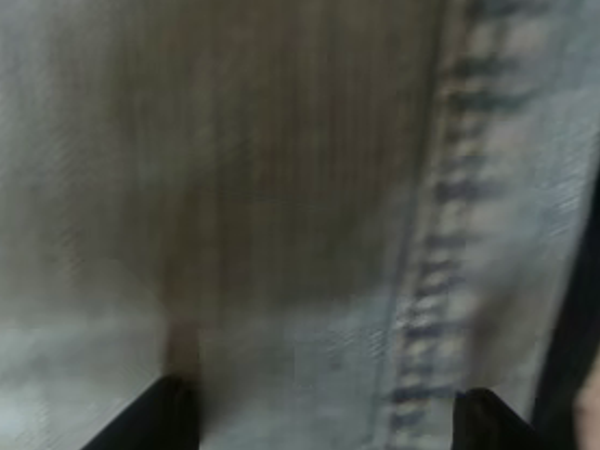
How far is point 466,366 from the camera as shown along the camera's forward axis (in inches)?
4.03

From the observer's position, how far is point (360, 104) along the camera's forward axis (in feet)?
0.264

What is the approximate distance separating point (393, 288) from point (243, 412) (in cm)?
2.9

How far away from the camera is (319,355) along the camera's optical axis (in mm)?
98

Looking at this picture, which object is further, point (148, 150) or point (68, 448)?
point (68, 448)

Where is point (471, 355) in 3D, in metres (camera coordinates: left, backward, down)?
(-0.025, -0.102, 0.019)

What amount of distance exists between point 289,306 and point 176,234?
1.8cm

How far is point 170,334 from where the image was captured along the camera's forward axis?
9.6 cm

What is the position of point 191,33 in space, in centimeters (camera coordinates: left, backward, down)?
(1.2, -7.5, -2.1)

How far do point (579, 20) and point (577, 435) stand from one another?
0.306 feet

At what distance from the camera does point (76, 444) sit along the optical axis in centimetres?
10.7

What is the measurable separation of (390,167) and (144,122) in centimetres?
2.9

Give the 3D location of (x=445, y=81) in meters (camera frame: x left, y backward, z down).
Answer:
(-0.017, -0.080, -0.017)

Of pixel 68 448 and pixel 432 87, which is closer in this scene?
pixel 432 87

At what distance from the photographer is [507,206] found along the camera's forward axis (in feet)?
0.294

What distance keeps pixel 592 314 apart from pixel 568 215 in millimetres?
43

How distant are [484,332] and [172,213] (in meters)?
0.047

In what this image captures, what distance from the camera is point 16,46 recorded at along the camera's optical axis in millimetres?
75

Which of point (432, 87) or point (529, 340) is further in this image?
point (529, 340)

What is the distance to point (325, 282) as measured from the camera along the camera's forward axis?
0.302 feet

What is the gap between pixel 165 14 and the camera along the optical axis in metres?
0.074
